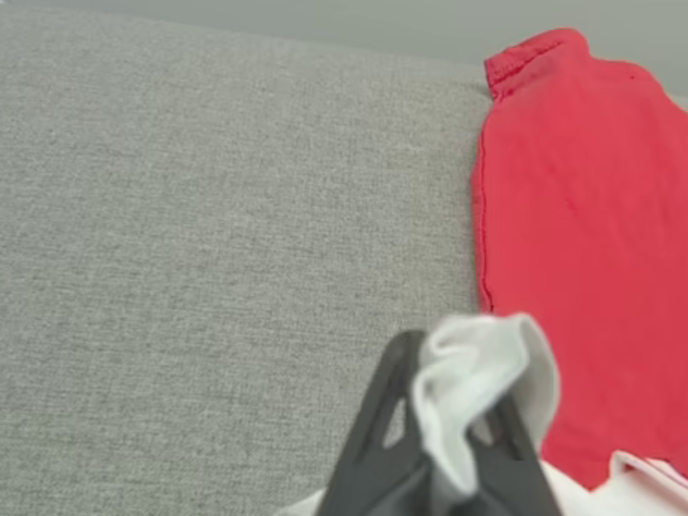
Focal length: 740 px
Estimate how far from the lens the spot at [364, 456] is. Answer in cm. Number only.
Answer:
7.9
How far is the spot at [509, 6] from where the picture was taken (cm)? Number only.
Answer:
62.0
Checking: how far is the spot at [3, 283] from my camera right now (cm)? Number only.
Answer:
24.2
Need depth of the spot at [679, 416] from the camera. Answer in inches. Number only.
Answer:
8.7
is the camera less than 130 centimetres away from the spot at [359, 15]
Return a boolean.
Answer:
True
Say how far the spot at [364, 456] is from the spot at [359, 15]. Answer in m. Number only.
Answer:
0.606
